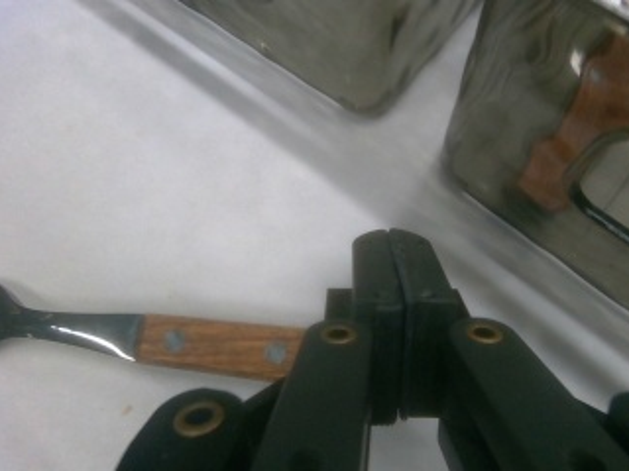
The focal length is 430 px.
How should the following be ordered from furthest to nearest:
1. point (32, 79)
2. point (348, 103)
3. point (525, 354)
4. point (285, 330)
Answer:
point (32, 79), point (348, 103), point (285, 330), point (525, 354)

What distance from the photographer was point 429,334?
75 millimetres

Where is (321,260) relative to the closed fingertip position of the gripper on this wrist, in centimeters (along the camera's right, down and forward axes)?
(-1.6, 0.1, 2.0)

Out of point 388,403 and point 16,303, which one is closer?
point 388,403

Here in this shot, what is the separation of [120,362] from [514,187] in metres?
0.122

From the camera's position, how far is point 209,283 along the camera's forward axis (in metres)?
0.133

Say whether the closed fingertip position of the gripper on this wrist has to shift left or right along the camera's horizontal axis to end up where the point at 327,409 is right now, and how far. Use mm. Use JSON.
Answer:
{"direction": "left", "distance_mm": 16}

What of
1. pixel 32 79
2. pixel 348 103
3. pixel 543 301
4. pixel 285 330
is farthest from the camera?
pixel 32 79

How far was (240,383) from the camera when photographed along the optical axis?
0.326 ft

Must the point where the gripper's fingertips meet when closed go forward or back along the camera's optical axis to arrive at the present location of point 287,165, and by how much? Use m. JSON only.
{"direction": "forward", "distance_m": 0.031}

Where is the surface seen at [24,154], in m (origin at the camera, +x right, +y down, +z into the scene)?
(-0.100, -0.028, 0.155)

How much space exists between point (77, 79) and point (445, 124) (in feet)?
0.438

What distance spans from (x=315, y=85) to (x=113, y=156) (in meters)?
0.073

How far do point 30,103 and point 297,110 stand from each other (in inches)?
3.84

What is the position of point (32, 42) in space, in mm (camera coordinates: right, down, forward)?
(-107, -74, 171)

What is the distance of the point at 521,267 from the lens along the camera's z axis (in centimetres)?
12.2

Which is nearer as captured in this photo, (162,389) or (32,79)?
(162,389)

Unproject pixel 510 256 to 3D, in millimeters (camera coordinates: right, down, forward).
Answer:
(59, 6, 124)

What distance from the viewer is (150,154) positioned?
15.0 centimetres

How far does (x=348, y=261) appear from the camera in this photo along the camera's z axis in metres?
0.130

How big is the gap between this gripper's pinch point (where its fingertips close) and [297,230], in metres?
0.034

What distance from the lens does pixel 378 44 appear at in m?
0.111

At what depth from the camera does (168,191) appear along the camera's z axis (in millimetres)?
144

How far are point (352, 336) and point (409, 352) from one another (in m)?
0.013

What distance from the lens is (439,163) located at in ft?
0.445

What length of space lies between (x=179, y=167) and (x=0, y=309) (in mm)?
69

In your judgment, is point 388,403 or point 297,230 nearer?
point 388,403
